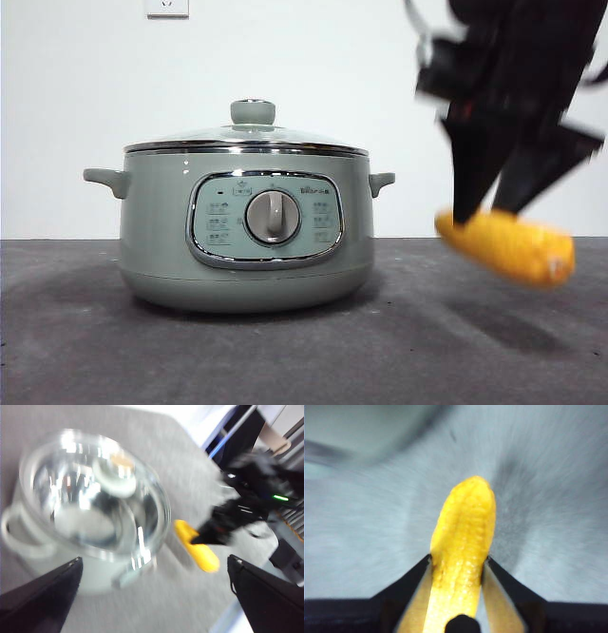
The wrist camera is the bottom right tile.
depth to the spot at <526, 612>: 7 centimetres
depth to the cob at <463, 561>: 12 centimetres
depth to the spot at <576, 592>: 19 centimetres
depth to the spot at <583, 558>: 19 centimetres
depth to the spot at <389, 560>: 22 centimetres
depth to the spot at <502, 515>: 19 centimetres
